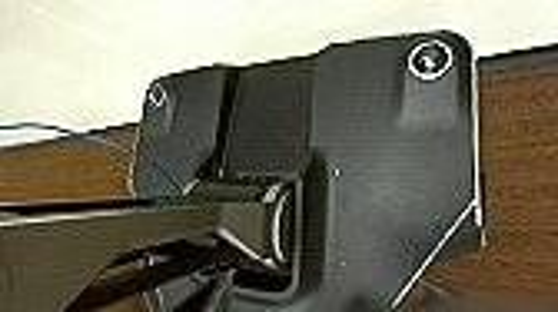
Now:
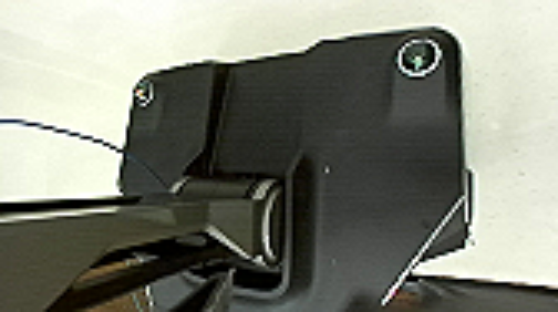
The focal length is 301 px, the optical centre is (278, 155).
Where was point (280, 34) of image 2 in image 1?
[290, 38]
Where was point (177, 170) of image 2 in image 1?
[188, 173]
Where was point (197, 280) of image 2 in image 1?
[204, 280]
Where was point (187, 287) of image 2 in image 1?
[198, 288]
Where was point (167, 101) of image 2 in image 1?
[178, 104]
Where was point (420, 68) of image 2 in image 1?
[431, 71]
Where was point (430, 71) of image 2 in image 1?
[440, 74]
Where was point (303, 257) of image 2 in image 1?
[313, 260]
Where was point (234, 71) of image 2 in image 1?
[243, 74]
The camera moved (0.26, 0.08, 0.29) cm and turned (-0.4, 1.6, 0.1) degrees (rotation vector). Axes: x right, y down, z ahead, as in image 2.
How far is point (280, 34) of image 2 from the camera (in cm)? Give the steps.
Same point in image 1: (290, 38)
Lens distortion: small
With the camera's turn undone = (290, 38) rotated by (0.4, -1.6, -0.1) degrees = (281, 36)
Shift in y = 36 − 34 = 2 px, too small to triangulate
Estimated depth ≈ 82.9 cm
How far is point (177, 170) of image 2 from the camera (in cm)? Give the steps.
Same point in image 1: (188, 173)
Lens distortion: small
With the camera's turn undone = (188, 173) rotated by (0.4, -1.6, -0.1) degrees = (179, 171)
Shift in x = 179 − 177 = 2 px, too small to triangulate
Estimated depth ≈ 58.0 cm
